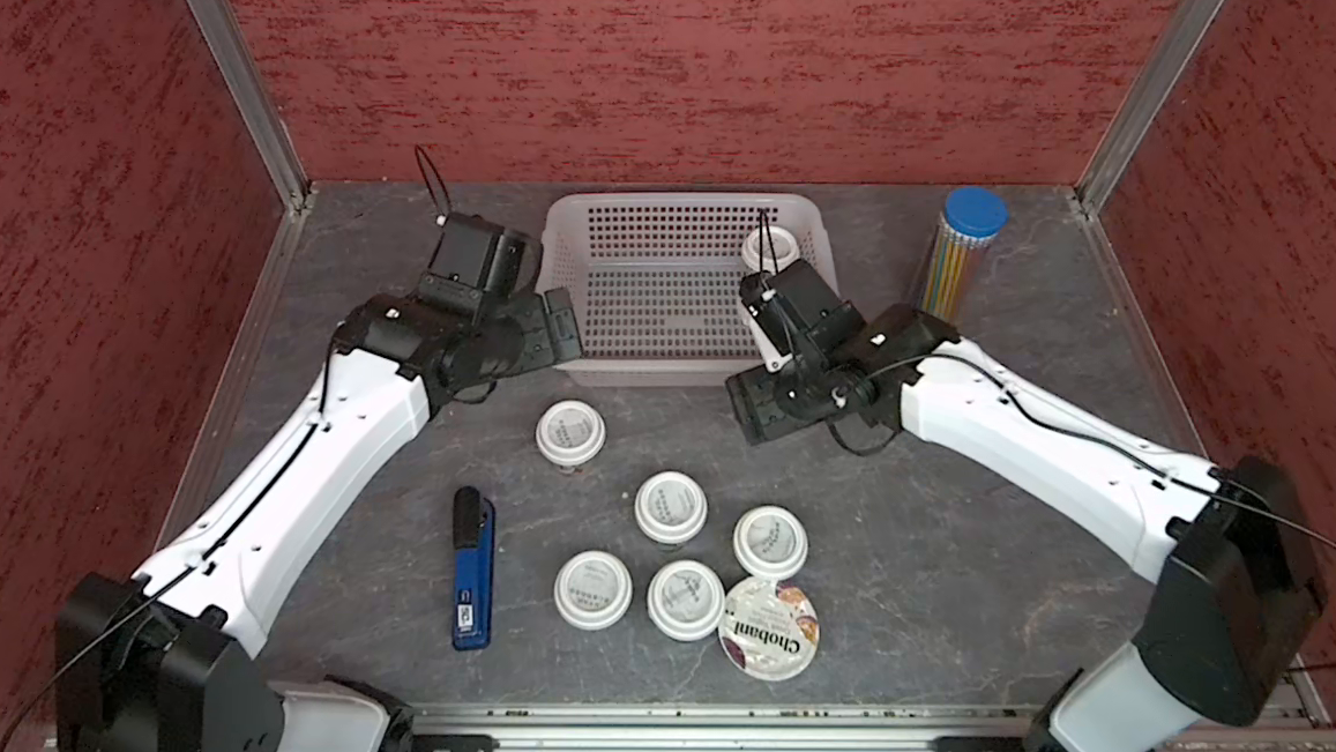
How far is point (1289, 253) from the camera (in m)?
0.89
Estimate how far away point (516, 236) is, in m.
0.64
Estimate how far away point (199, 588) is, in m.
0.42
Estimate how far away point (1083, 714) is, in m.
0.62
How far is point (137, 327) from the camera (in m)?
0.90
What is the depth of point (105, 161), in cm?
85.5
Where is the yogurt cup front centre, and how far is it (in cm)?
(685, 597), 80.0 cm
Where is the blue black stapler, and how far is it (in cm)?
(474, 515), 87.3 cm
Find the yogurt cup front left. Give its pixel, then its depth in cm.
(594, 590), 80.3 cm
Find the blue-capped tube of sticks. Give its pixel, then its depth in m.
(971, 216), 0.936 m
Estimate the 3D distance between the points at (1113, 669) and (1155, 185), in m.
0.78
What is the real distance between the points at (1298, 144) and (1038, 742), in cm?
66.1
